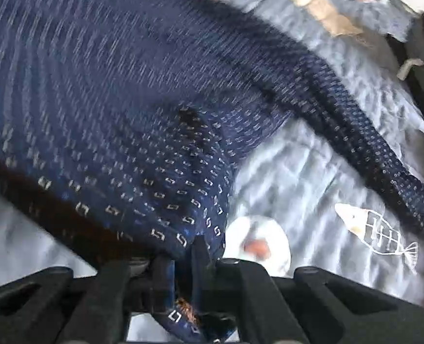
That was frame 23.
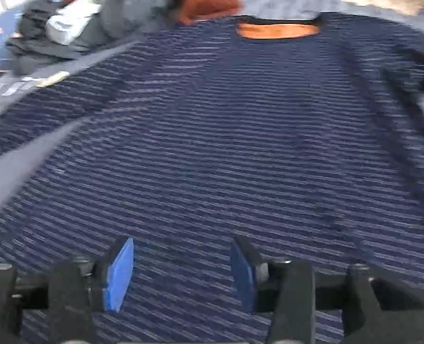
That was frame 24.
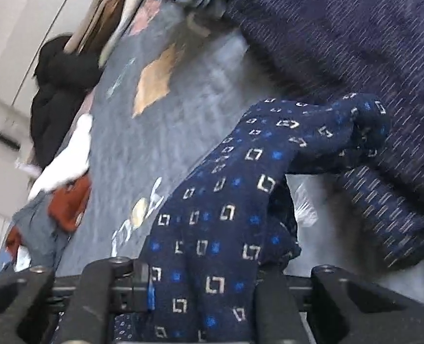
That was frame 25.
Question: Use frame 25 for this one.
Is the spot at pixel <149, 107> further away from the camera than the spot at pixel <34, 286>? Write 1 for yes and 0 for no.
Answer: 1

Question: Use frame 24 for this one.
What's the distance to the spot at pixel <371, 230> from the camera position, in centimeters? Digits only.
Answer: 25.8

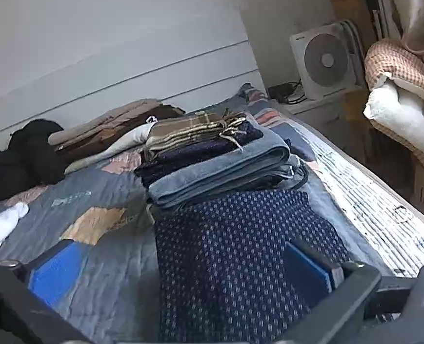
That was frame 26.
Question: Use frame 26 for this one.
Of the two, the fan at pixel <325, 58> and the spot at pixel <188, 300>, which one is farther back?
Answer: fan at pixel <325, 58>

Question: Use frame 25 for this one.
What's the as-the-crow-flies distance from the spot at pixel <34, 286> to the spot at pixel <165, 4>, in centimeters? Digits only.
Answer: 121.6

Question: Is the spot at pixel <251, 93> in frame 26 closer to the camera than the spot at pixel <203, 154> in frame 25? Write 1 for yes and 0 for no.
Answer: 0

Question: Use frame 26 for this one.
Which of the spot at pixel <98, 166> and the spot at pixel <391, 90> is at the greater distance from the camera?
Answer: spot at pixel <98, 166>

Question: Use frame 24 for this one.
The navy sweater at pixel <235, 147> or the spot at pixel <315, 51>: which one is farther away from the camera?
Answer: spot at pixel <315, 51>

